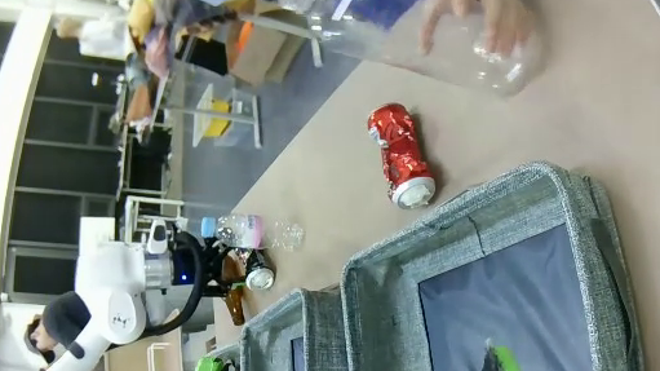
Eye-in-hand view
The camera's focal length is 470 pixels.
Query: Is the width of the red can at pixel x=399, y=155 under 20 mm?
Result: no
Query: In camera-relative terms, what left/right, up/down and forward/back movement carries the Can basket at pixel x=486, y=210 to the position of the red can at pixel x=399, y=155? A rough figure will do.
Result: left: 60 mm; up: 69 mm; forward: 128 mm
